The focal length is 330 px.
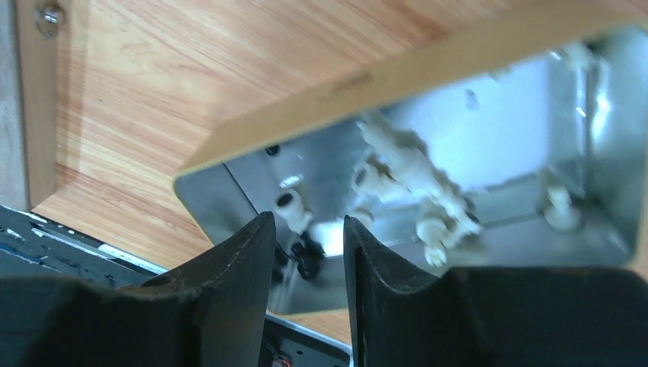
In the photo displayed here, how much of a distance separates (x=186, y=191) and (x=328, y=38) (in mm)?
100

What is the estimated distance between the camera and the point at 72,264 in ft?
0.987

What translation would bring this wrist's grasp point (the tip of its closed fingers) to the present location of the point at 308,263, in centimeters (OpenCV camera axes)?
(-0.3, 3.8, 7.8)

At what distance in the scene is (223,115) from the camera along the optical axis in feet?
0.614

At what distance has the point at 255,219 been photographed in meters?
0.141

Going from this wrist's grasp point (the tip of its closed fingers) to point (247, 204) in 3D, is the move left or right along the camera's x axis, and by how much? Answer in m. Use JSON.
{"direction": "left", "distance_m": 0.041}

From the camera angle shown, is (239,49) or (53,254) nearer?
(239,49)

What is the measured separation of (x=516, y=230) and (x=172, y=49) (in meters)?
0.218

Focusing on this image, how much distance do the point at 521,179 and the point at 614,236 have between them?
50mm

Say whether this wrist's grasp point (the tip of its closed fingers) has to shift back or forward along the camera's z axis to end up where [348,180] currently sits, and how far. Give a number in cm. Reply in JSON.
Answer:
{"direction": "forward", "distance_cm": 4.8}

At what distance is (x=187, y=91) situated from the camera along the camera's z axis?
0.182 m

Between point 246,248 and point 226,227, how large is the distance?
8.9 cm

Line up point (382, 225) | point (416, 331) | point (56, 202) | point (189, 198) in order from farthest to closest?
point (56, 202), point (382, 225), point (189, 198), point (416, 331)

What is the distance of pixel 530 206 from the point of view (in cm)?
19.1

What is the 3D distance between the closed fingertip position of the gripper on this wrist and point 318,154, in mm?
53

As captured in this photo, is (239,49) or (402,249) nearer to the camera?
(239,49)

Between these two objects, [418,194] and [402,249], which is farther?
[402,249]

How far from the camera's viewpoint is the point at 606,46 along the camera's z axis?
13.4 cm

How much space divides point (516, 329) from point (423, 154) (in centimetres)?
15.2

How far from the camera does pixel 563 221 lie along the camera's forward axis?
0.179 meters

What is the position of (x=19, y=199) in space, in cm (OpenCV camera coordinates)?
(-20.2, 1.2, 21.8)

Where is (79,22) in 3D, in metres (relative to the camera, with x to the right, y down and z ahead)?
(-0.125, -0.082, 0.168)

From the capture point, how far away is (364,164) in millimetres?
184

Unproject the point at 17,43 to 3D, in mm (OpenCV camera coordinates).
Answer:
(-145, -66, 156)

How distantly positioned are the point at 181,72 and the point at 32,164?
0.122 metres

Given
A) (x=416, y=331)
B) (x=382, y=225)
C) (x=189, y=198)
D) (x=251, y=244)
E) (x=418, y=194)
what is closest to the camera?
(x=416, y=331)

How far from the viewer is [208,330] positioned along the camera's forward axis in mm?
63
